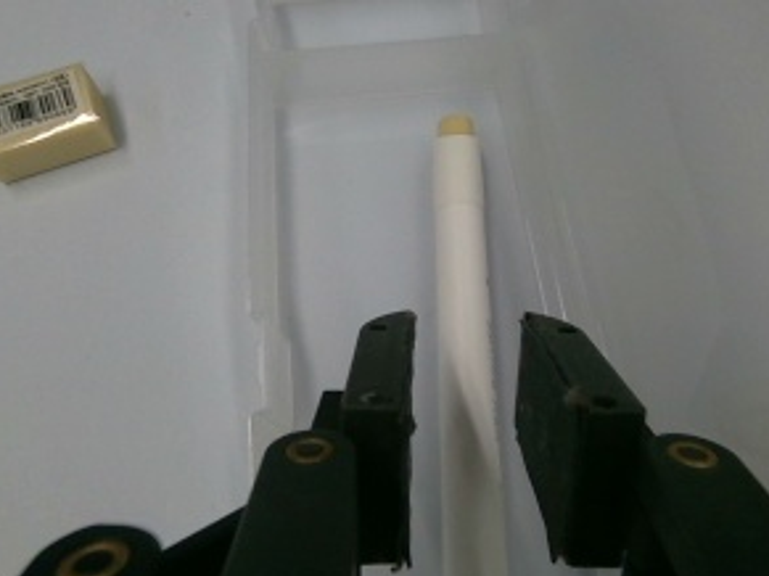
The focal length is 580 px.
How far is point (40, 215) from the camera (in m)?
0.156
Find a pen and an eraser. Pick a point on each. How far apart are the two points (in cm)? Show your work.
Pen: at (466, 265), depth: about 13.6 cm
Eraser: at (40, 120), depth: about 15.2 cm
Difference across the image: about 11.9 cm
Depth difference = 15.2 - 13.6 = 1.6 cm
Total distance = sqrt(difference across the image^2 + depth difference^2) = sqrt(11.9^2 + 1.6^2) = 12.0 cm
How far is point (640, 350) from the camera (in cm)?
14.3
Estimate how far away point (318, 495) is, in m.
0.061
